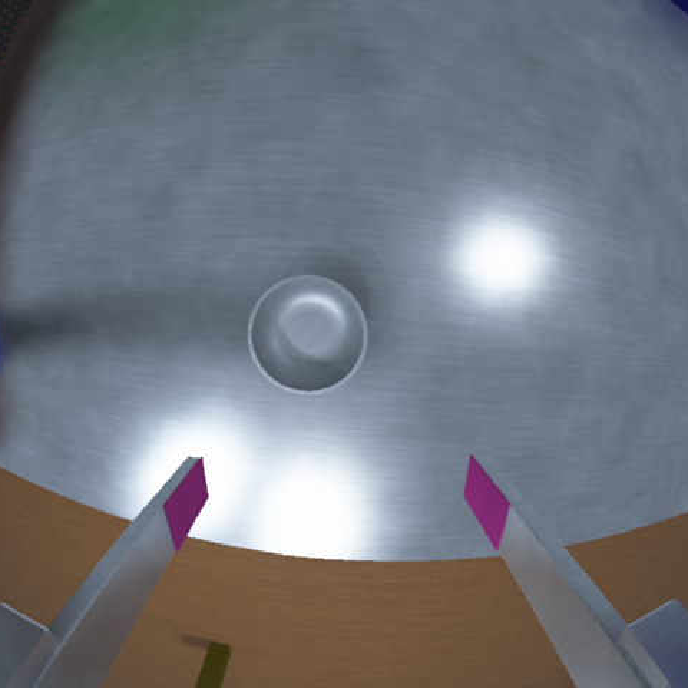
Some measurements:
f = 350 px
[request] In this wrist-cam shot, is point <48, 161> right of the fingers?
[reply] no
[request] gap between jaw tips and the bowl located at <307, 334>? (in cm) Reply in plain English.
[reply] 14.5 cm from the fingertips.
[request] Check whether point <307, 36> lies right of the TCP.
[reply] no
